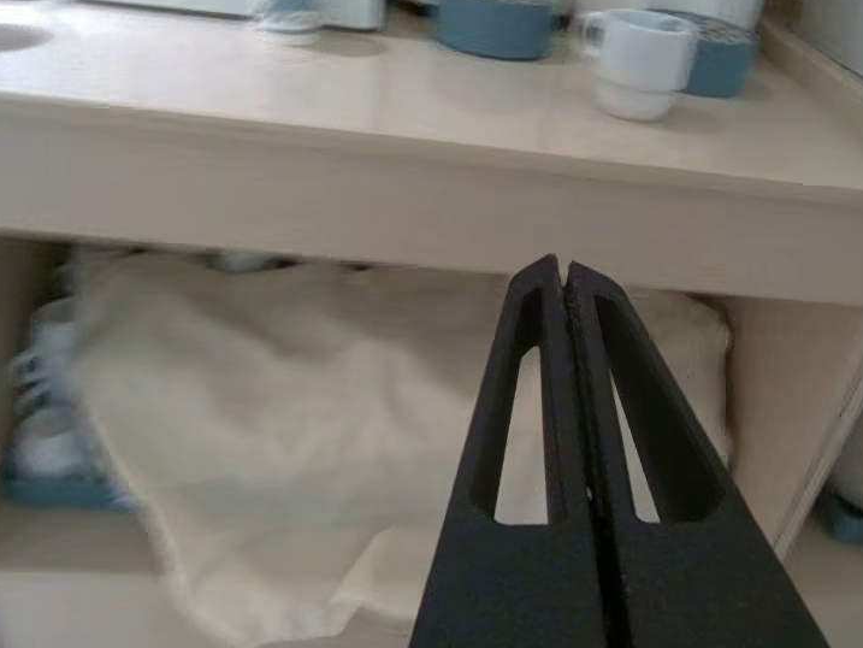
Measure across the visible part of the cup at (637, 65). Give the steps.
Real span: about 7.7 cm
Edges: (592, 65), (691, 65)
Apparent span = 691 - 592 = 99 px
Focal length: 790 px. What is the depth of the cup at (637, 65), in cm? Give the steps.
Distance = focal length * real span / apparent span = 790 * 7.7 / 99 = 61.4 cm
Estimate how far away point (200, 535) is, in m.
0.797
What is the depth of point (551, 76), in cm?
72.3
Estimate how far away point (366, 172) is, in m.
0.559
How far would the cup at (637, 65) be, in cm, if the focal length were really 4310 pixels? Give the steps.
Distance = focal length * real span / apparent span = 4310 * 7.7 / 99 = 335.2 cm
